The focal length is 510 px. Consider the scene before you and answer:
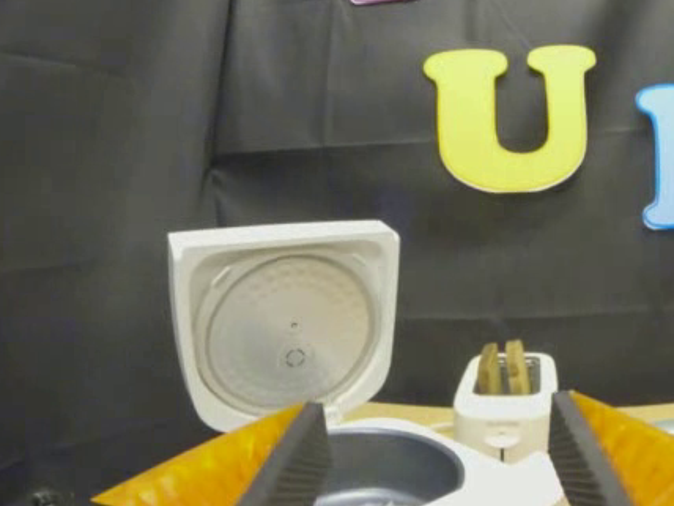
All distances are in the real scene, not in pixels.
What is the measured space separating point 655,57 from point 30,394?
1.474m

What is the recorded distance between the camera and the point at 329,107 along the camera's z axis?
1.127m

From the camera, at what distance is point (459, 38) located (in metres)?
0.990

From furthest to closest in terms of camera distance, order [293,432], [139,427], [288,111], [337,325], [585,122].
[288,111] > [139,427] > [585,122] > [337,325] > [293,432]

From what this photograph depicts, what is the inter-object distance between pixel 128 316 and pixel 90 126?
0.452 metres

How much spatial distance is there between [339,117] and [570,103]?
0.520m

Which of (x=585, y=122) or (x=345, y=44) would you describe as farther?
(x=345, y=44)

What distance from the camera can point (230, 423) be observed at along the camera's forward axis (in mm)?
561

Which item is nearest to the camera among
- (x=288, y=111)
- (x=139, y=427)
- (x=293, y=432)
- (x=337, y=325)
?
(x=293, y=432)

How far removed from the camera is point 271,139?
3.904ft

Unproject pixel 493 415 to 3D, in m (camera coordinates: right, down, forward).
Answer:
(0.190, 0.243, 0.598)

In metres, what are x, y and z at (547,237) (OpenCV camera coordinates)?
(0.423, -0.029, 0.955)

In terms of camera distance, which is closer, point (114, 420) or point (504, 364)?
point (504, 364)

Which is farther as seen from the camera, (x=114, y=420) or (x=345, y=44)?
(x=345, y=44)

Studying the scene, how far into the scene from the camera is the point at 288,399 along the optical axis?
1.972 ft

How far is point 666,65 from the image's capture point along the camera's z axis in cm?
80.5

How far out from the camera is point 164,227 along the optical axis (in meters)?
1.117

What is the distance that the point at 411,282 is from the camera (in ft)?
3.533

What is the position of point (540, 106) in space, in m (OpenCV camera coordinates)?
(0.416, -0.340, 0.932)

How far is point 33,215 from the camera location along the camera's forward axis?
0.828 meters

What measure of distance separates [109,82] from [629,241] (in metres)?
1.152

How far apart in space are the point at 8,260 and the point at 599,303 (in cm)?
114.6

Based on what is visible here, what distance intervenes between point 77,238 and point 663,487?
1.030 m
